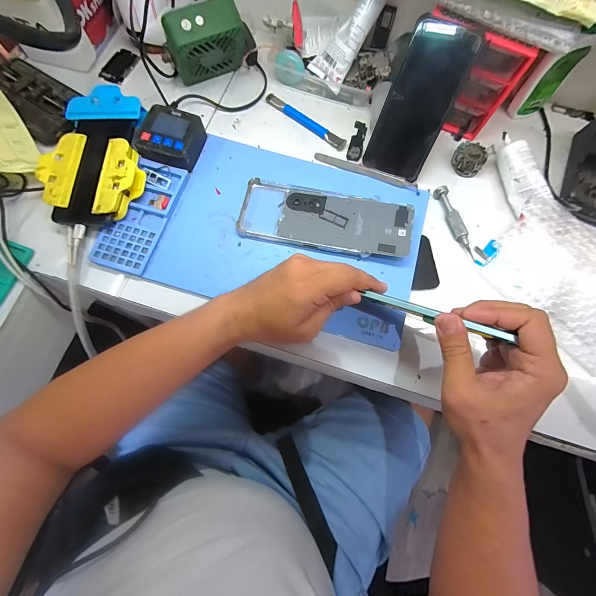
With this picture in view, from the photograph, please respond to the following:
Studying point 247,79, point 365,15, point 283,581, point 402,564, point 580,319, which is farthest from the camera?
point 402,564

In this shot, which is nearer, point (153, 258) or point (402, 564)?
point (153, 258)

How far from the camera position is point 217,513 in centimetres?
32.6

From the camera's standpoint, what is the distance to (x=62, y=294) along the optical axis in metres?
0.40

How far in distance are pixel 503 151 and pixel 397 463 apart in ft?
1.56

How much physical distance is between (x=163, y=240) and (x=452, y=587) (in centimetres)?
46.0

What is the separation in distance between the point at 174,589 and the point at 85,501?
0.19m

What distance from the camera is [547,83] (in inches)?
16.45

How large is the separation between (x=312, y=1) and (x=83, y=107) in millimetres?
353

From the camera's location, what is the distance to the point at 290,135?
442mm

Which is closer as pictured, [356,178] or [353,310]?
[353,310]

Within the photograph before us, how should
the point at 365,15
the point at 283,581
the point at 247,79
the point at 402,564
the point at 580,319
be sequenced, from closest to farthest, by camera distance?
the point at 283,581
the point at 580,319
the point at 365,15
the point at 247,79
the point at 402,564

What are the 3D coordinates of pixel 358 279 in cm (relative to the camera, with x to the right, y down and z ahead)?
(5.4, -1.6, 27.6)

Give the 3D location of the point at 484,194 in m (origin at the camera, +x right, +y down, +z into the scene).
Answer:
(0.253, -0.140, 0.419)

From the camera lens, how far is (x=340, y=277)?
270 millimetres

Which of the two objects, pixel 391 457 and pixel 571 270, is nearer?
pixel 571 270

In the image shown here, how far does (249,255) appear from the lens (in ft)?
1.24

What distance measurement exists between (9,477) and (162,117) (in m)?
0.40

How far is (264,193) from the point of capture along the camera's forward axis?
40.2 cm

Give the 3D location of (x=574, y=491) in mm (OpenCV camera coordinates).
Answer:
(521, 365, 579)

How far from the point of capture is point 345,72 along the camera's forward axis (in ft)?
1.41

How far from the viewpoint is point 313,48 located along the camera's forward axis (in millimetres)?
448

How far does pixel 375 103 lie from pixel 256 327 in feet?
1.23
